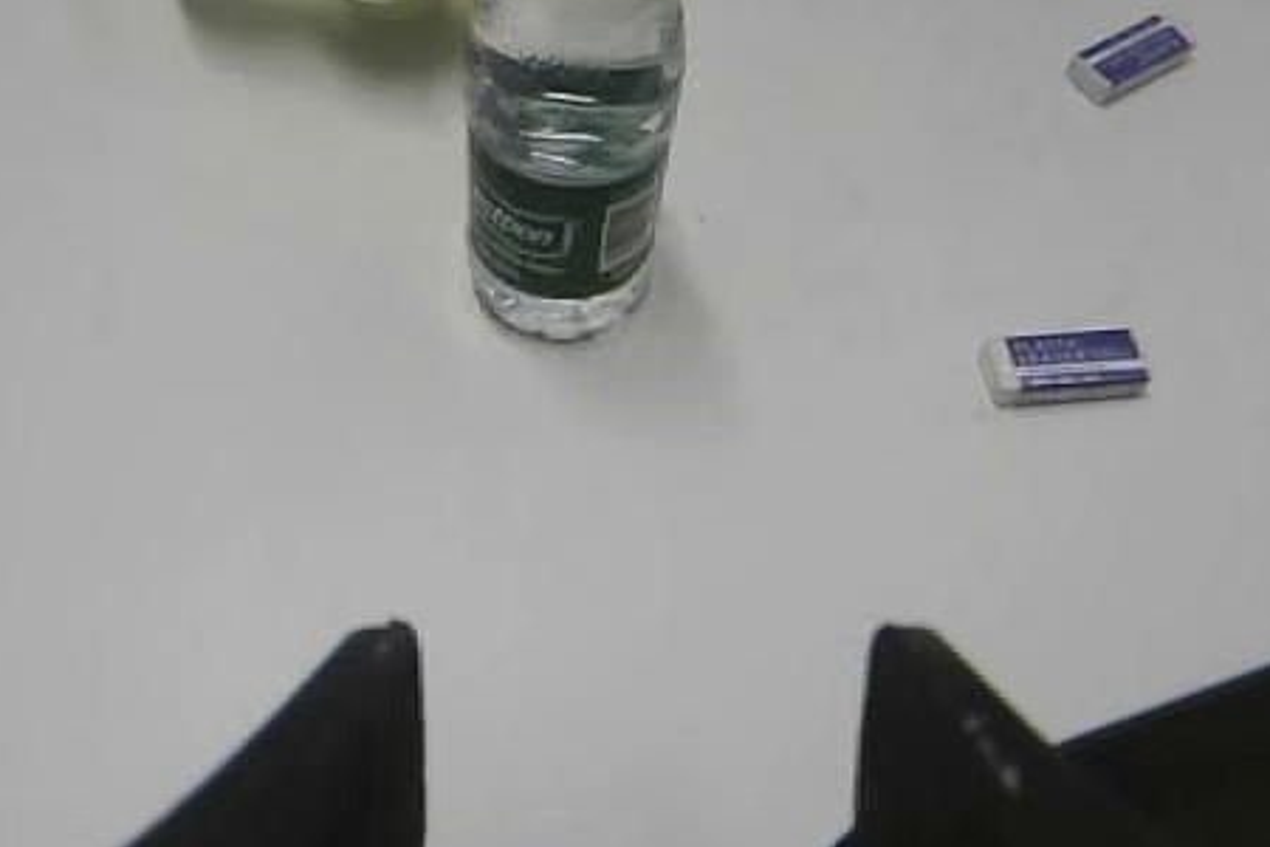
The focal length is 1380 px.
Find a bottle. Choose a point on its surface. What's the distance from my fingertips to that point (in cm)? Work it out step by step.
Where the fingertips would meet: pixel (642, 759), depth ≈ 12.0 cm
Bottle: pixel (574, 66), depth ≈ 34.1 cm
Ahead = object depth − fingertip depth = 34.1 − 12.0 = 22.1 cm
Right of the fingertips ≈ -1.2 cm
Down from the fingertips ≈ -10.5 cm
Straight-line distance = √(ahead² + right² + down²) = √(22.1² + (-1.2)² + (-10.5)²) = 24.5 cm
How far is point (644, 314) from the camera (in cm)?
44.1
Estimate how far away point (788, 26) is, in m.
0.522
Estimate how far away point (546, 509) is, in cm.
39.8
